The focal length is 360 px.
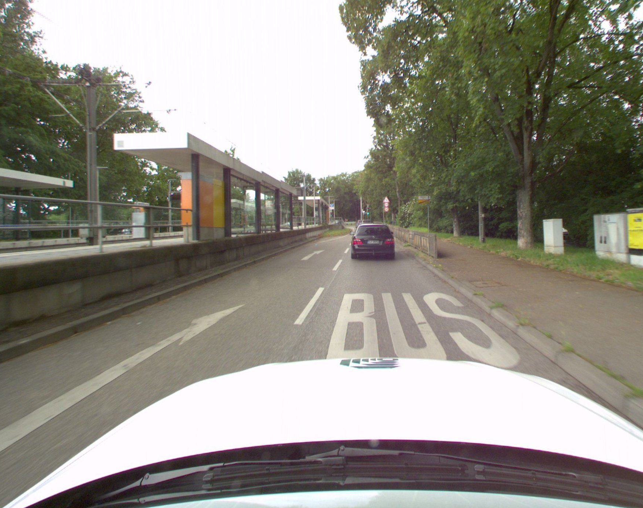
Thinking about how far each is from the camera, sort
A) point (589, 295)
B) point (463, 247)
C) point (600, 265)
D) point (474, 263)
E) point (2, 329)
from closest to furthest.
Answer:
point (2, 329) < point (589, 295) < point (600, 265) < point (474, 263) < point (463, 247)

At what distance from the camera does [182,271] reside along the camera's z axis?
9.61m

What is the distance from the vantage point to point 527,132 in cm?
1118

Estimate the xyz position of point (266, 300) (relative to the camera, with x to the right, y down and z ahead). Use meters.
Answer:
(-1.03, 0.88, 7.34)

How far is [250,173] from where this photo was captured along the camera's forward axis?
1463 centimetres

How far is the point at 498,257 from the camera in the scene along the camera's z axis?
11636 millimetres

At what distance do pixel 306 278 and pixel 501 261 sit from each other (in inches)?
241

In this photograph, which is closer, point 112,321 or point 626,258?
point 112,321

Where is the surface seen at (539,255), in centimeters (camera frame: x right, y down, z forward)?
(655, 6, 1002)

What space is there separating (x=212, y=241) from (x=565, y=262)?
9.77 m

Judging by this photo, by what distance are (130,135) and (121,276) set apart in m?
4.39

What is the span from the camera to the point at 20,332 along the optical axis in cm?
516

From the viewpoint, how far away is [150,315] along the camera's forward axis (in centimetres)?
652

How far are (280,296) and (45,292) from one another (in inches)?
146

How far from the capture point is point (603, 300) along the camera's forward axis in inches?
207

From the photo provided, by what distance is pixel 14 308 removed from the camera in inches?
208

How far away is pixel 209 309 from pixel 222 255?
5.47m

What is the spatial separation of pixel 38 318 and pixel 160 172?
5862 cm

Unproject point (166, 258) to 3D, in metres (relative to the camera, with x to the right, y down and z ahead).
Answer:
(-3.43, 0.07, 8.61)

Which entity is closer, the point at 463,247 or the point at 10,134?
the point at 463,247

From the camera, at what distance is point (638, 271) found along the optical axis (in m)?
6.55

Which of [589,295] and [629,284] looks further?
[629,284]

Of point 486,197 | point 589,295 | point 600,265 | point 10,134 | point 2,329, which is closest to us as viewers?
point 2,329
